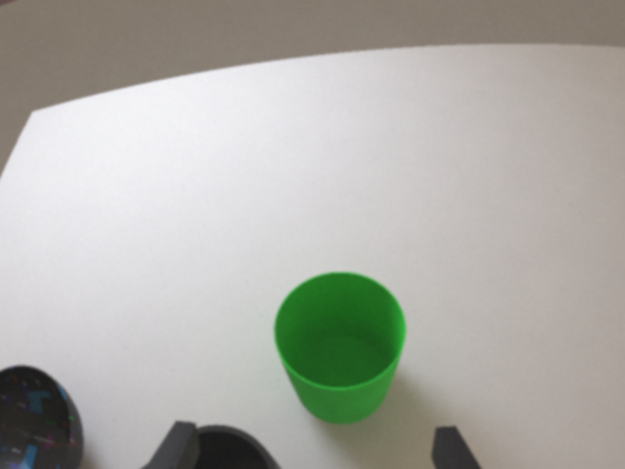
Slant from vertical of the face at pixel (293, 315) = 1°
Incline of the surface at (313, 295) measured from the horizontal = 89°
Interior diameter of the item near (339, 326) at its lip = 0.08 metres
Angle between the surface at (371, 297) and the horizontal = 89°
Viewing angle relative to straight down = 38°
